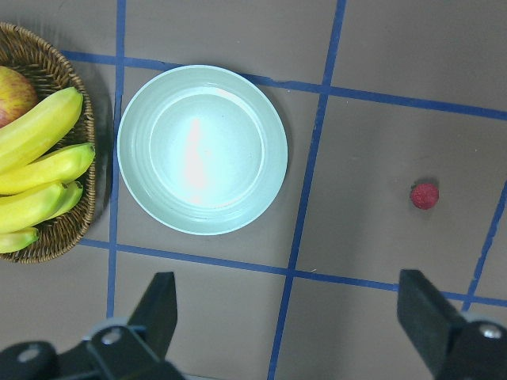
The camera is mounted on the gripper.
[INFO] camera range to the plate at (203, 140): 0.441 meters.
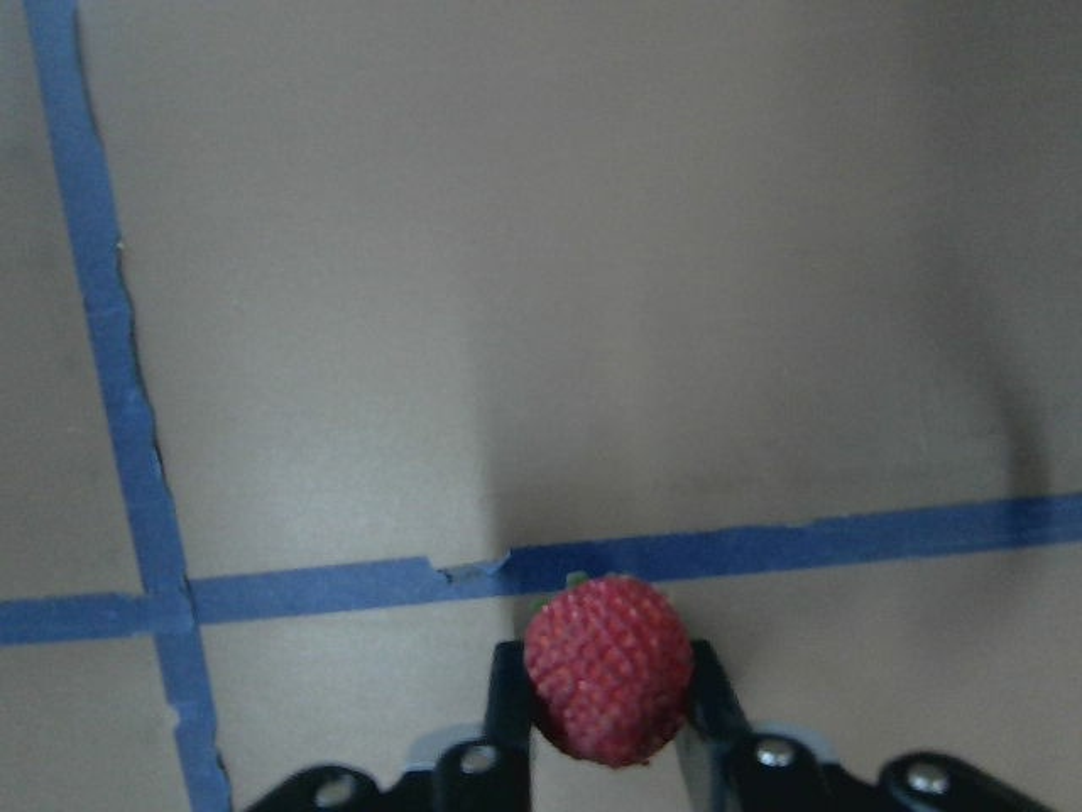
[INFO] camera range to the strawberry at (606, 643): 0.134 meters.
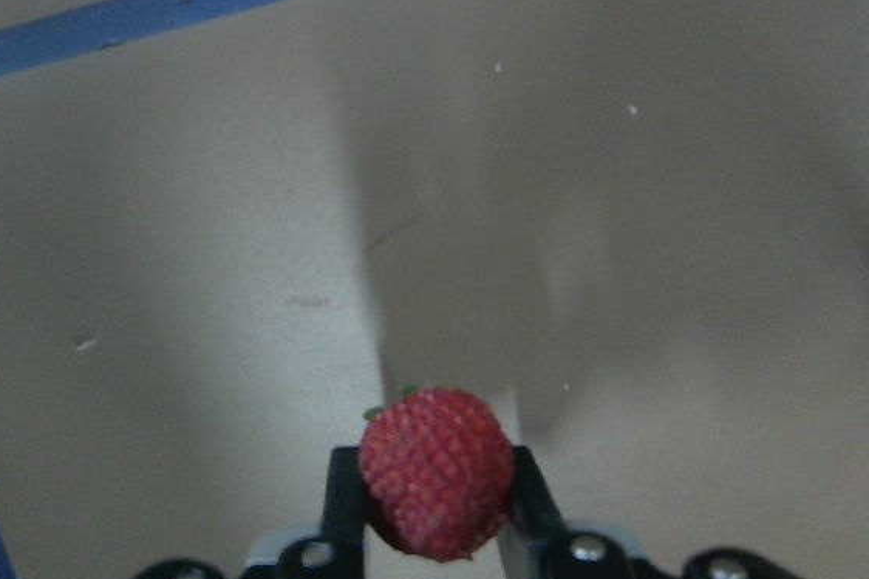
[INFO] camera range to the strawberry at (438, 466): 0.134 meters.
